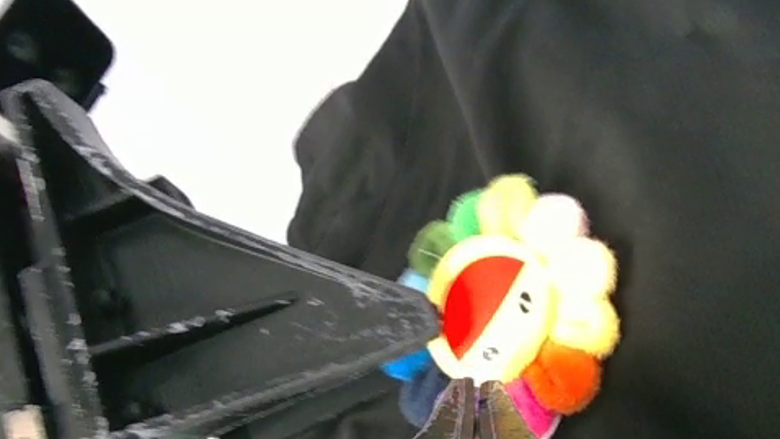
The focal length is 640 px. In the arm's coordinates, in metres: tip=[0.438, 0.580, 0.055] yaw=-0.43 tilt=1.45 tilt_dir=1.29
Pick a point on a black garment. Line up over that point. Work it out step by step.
Black garment: pixel (761, 100)
Spot straight below the gripper: (552, 410)
Gap right in the picture ≈ 0.071 m
Gap up in the picture ≈ 0.049 m
Picture right, in the arm's axes = (cos(yaw), sin(yaw)) = (cos(-0.43), sin(-0.43)) = (0.909, -0.417)
Picture up, in the arm's axes = (-sin(yaw), cos(yaw)) = (0.417, 0.909)
Move = gap right * picture right + gap up * picture up = 0.071 * (0.909, -0.417) + 0.049 * (0.417, 0.909) = (0.085, 0.015) m
Target = tip + move = (0.438, 0.580) + (0.085, 0.015) = (0.523, 0.595) m
Length of the move = sqrt(0.085^2 + 0.015^2) = 0.086 m
Already lined up (within 0.02 m)? 0.086 >= 0.02, so no
